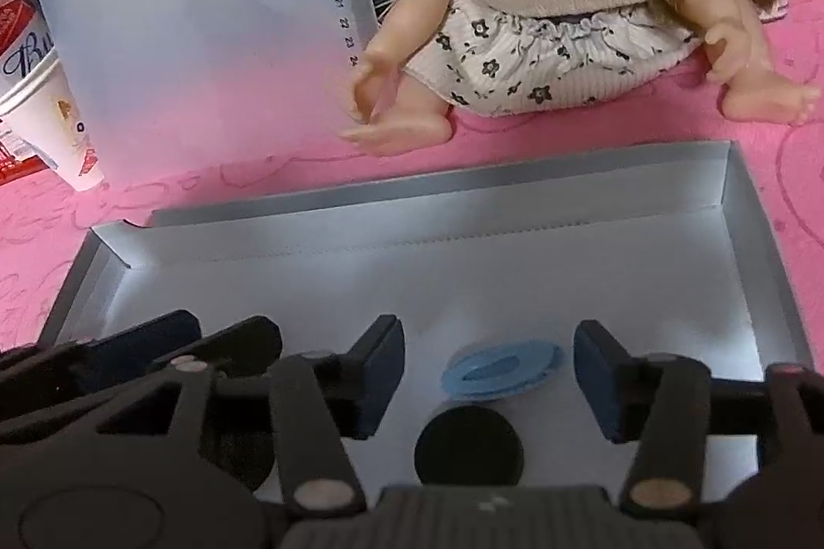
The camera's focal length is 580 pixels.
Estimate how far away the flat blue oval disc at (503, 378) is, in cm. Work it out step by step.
Real size ≈ 1.8 cm
Opposite edges: (499, 343), (506, 398)
Size in the image = √((506 − 499)² + (398 − 343)²) = 55 px
Depth = focal length × real size ÷ size in the image = 580 × 1.8 ÷ 55 = 19.0 cm
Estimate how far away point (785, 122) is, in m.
0.227
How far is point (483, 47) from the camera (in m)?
0.287
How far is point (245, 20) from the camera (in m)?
0.272
